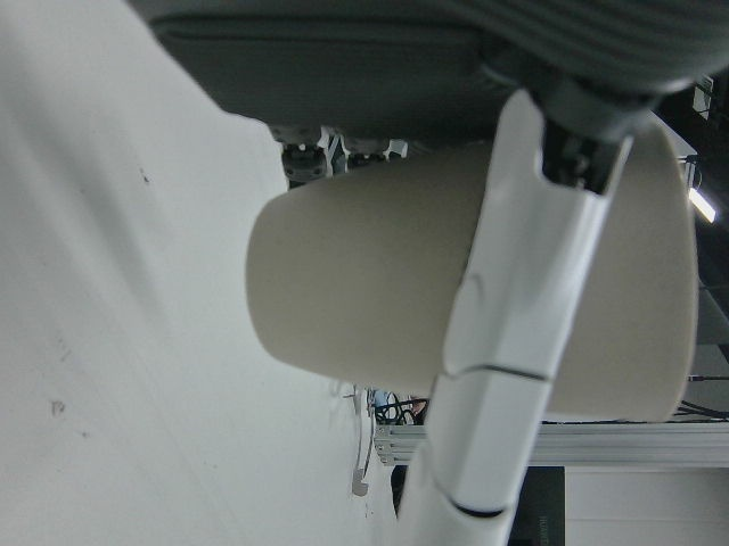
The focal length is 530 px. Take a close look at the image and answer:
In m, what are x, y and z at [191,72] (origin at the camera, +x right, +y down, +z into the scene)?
(-0.028, -0.031, 0.083)

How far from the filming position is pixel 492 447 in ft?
0.27

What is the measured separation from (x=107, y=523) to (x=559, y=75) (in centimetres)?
29.6

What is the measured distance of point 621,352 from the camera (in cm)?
9.9

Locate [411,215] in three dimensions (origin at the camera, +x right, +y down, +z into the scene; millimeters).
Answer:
(10, -12, 114)

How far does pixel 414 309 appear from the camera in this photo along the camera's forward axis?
11.1 cm

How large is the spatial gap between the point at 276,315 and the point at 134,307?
198mm

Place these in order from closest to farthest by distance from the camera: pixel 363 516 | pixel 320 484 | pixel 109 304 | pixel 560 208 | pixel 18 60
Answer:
pixel 560 208
pixel 18 60
pixel 109 304
pixel 320 484
pixel 363 516

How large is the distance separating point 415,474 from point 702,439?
84.1 centimetres

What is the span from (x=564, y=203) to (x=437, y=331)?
0.146ft

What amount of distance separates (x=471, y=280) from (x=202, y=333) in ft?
1.03

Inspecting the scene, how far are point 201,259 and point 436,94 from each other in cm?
31.4

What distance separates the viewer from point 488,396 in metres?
0.08

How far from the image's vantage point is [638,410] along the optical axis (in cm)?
10.5

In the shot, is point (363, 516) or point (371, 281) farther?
point (363, 516)

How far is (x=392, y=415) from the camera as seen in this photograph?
88.0cm

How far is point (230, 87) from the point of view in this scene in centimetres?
8.6

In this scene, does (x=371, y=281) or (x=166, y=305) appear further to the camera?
(x=166, y=305)

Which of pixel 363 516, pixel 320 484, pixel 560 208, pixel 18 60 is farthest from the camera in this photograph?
pixel 363 516

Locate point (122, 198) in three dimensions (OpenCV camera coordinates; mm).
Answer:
(-136, -40, 294)

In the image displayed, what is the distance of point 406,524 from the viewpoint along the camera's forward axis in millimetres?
91

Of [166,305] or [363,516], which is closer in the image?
[166,305]

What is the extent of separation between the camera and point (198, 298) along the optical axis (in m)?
0.36
